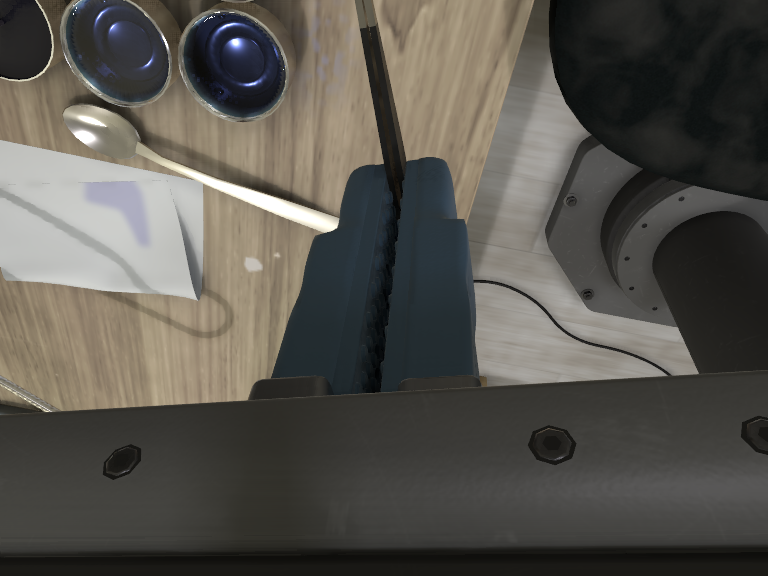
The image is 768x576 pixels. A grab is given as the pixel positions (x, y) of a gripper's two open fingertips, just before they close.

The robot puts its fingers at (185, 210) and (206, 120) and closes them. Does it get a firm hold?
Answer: Yes

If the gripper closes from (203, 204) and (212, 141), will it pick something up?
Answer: Yes

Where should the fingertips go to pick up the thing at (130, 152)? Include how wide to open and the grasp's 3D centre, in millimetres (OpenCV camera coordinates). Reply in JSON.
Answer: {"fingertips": [[184, 192], [203, 137]], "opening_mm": 28, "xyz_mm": [-77, -49, 237]}

